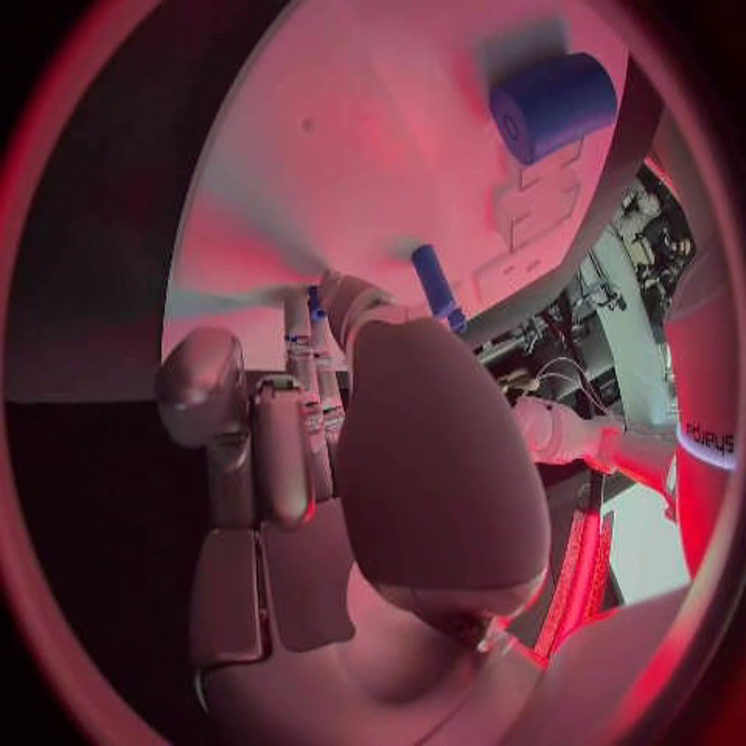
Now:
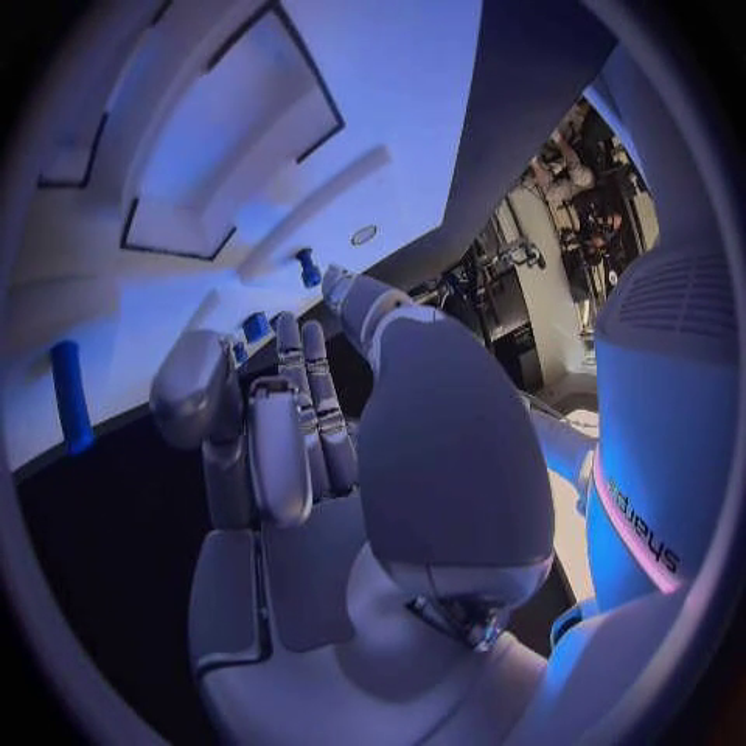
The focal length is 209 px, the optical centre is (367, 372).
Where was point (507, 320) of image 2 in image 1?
[593, 366]
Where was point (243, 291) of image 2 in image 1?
[469, 286]
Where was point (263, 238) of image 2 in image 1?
[502, 253]
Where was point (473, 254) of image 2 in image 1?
[566, 294]
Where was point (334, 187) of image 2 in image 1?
[539, 235]
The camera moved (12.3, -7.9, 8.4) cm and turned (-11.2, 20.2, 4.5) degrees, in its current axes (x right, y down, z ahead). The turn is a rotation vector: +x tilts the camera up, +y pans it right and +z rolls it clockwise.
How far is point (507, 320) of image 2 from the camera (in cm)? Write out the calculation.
In image 1: (593, 366)
Lens distortion: too large to triangulate
Estimated depth ≈ 131.5 cm
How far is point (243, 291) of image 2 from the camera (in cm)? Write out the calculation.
In image 1: (469, 286)
Lens distortion: too large to triangulate
Estimated depth ≈ 13.6 cm
